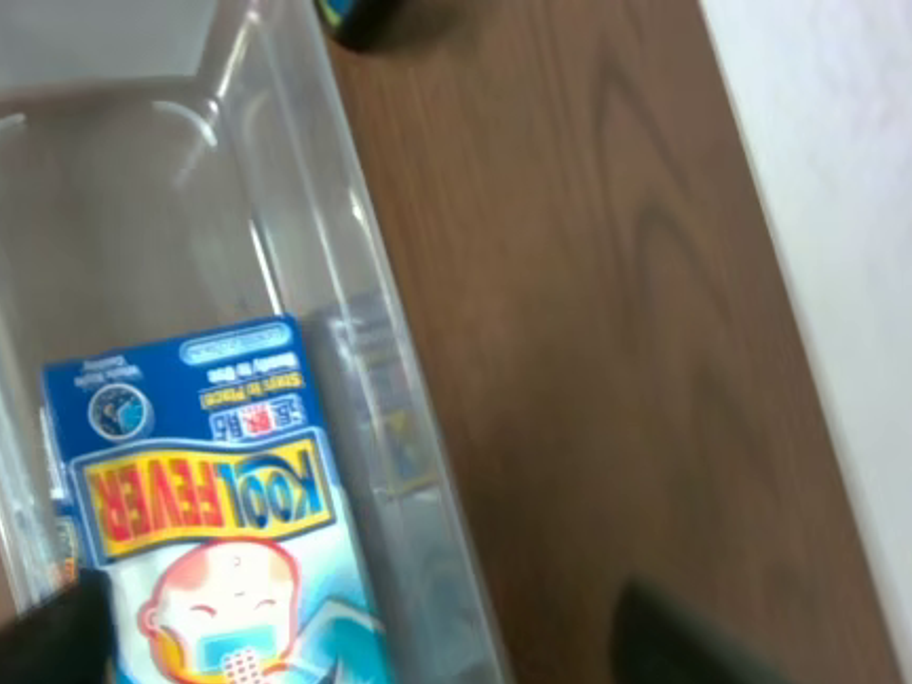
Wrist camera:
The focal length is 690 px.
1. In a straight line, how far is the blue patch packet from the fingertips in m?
0.182 metres
